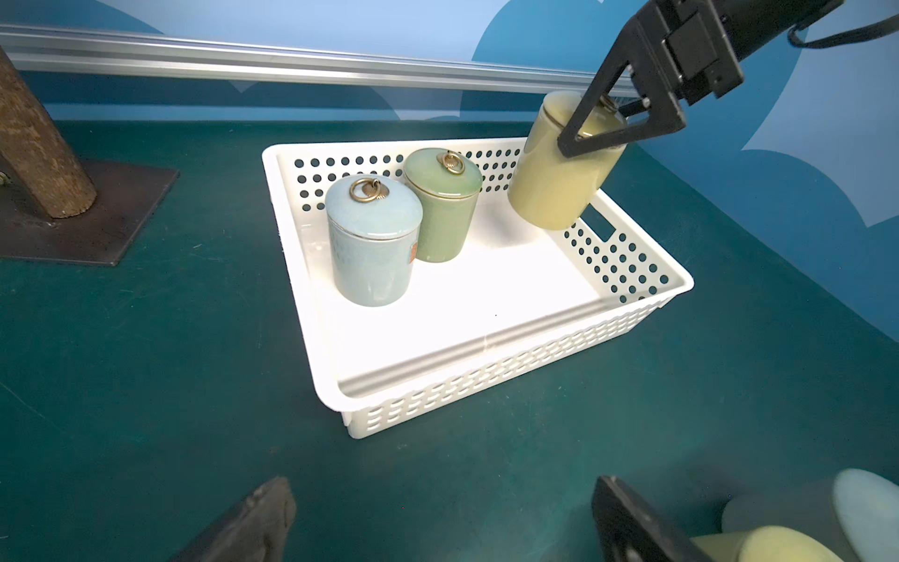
**Which way to the pale blue tea canister seen at (372, 207) from the tool tip, left or right?
1: left
2: right**
1: left

**Which way to the white perforated basket seen at (532, 297) from the tool tip, left or right?
1: left
2: right**
2: right

**The green canister seen at (441, 174) — how much sideways and how much up or down to line up?
1: left: 0.1 inches; up: 2.2 inches
2: left: 0.1 inches; down: 2.2 inches**
1: left: 0.1 inches; up: 2.2 inches

